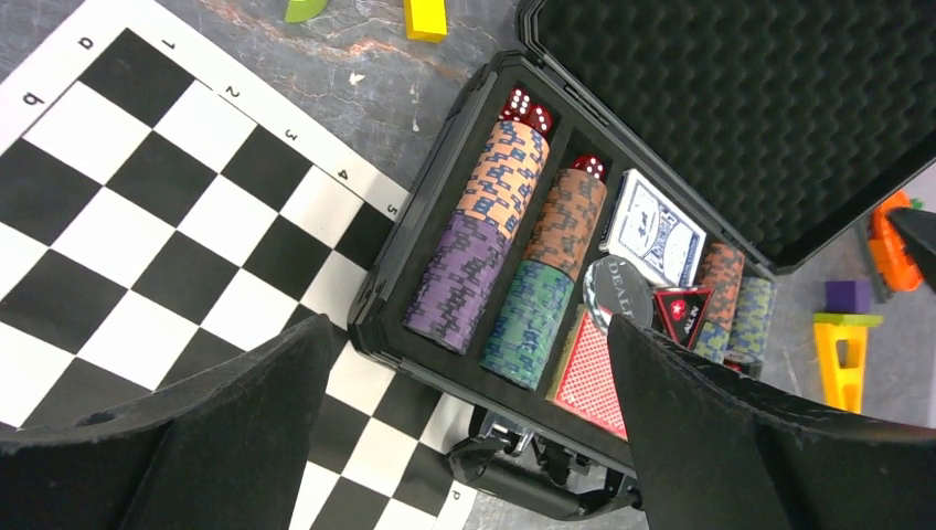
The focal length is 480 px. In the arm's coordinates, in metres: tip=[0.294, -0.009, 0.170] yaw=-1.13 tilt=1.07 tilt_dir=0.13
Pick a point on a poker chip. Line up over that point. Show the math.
Poker chip: at (563, 231)
Going straight down, the gripper lands at: (369, 323)
Error right in the picture ≈ 0.112 m
Error up in the picture ≈ 0.053 m
Picture right, in the arm's axes = (cos(yaw), sin(yaw)) = (cos(-1.13), sin(-1.13)) = (0.427, -0.904)
Picture up, in the arm's axes = (-sin(yaw), cos(yaw)) = (0.904, 0.427)
Move = error right * picture right + error up * picture up = 0.112 * (0.427, -0.904) + 0.053 * (0.904, 0.427) = (0.096, -0.079) m
Goal = tip + move = (0.294, -0.009) + (0.096, -0.079) = (0.390, -0.088) m
Distance to move = sqrt(0.096^2 + (-0.079)^2) = 0.124 m
Lined up before the move (within 0.02 m)? 0.124 >= 0.02, so no
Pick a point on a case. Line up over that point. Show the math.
Case: at (758, 99)
Going straight down, the gripper lands at: (369, 323)
Error right in the picture ≈ 0.275 m
Error up in the picture ≈ 0.160 m
Picture right, in the arm's axes = (cos(yaw), sin(yaw)) = (cos(-1.13), sin(-1.13)) = (0.427, -0.904)
Picture up, in the arm's axes = (-sin(yaw), cos(yaw)) = (0.904, 0.427)
Move = error right * picture right + error up * picture up = 0.275 * (0.427, -0.904) + 0.160 * (0.904, 0.427) = (0.262, -0.180) m
Goal = tip + move = (0.294, -0.009) + (0.262, -0.180) = (0.556, -0.189) m
Distance to move = sqrt(0.262^2 + (-0.180)^2) = 0.318 m
Lined up before the move (within 0.02 m)? 0.318 >= 0.02, so no
